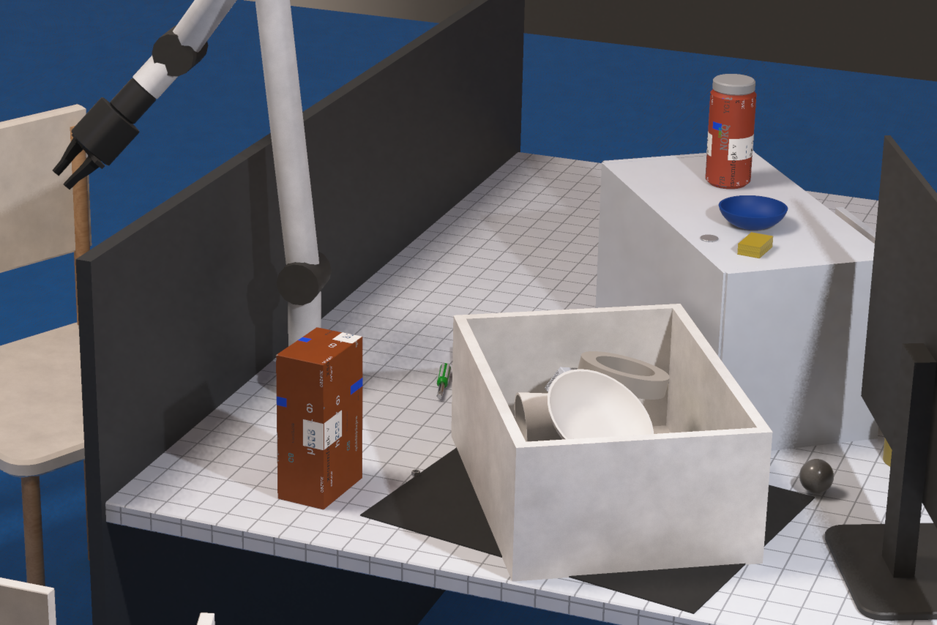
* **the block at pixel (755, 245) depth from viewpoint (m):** 2.98
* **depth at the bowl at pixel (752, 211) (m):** 3.12
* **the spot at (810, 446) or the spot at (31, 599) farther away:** spot at (810, 446)
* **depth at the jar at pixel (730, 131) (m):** 3.19
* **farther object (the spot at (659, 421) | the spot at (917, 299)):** spot at (659, 421)
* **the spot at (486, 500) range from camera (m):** 2.83
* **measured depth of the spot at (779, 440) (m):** 3.04
